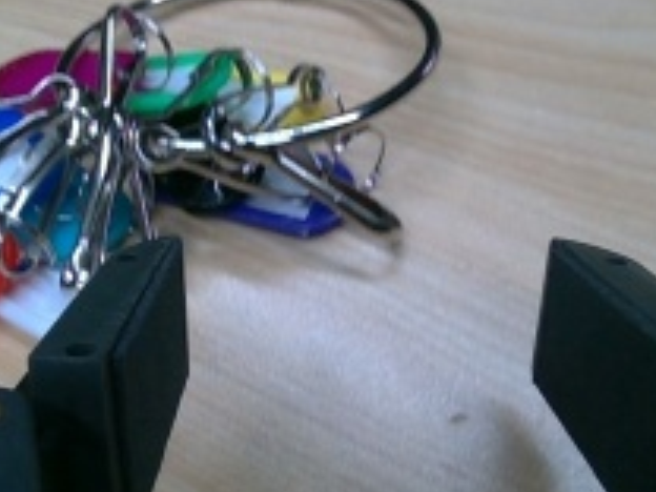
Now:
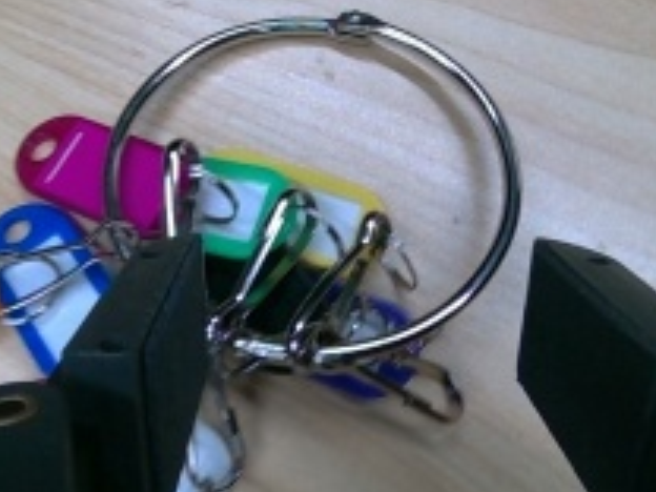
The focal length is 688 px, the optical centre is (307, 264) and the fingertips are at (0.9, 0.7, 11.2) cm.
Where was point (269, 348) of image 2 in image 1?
[190, 145]
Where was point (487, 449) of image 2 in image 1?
[434, 279]
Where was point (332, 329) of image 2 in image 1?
[251, 123]
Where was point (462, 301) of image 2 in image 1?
[383, 95]
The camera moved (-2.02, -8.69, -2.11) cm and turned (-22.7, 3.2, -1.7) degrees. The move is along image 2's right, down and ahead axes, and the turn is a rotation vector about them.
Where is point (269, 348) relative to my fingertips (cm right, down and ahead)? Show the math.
In image 1: (190, 145)
Lens distortion: small
Corrected for the turn = (190, 145) rotated by (22.7, -3.2, 1.7) degrees = (135, -183)
Parallax in y = -183 − 348 = -531 px
Pixels from centre = -183 − 264 = -447 px
Depth = (focal length × move down − pixels from centre × move ahead) / parallax = (688 × (-8.69) − (-447) × (-2.11)) / (-531) = (-5978.72 − 943.17) / (-531) = -6921.89 / (-531) = 13.0 cm
Right of the camera = (x − centre x) × depth / focal length = (269 − 307) × 13.0 / 688 = -0.7 cm
Down from the camera = (y − centre y) × depth / focal length = (348 − 264) × 13.0 / 688 = 1.6 cm
Offset = (right, down, depth) − fingertips = (-0.7, 1.6, 13.0) − (0.9, 0.7, 11.2) = (-1.6, 0.9, 1.8) cm
Would closing now pinch that exact spot? maybe
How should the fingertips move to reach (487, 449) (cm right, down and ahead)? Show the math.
In image 1: (434, 279)
Lens distortion: small
Corrected for the turn = (434, 279) rotated by (22.7, -3.2, 1.7) degrees = (406, -2)
Parallax in y = -2 − 449 = -451 px
Pixels from centre = -2 − 264 = -266 px
Depth = (focal length × move down − pixels from centre × move ahead) / parallax = (688 × (-8.69) − (-266) × (-2.11)) / (-451) = (-5978.72 − 561.26) / (-451) = -6539.98 / (-451) = 14.5 cm
Right of the camera = (x − centre x) × depth / focal length = (487 − 307) × 14.5 / 688 = 3.8 cm
Down from the camera = (y − centre y) × depth / focal length = (449 − 264) × 14.5 / 688 = 3.9 cm
Offset = (right, down, depth) − fingertips = (3.8, 3.9, 14.5) − (0.9, 0.7, 11.2) = (2.9, 3.2, 3.3) cm
Would closing now pinch that exact spot? no
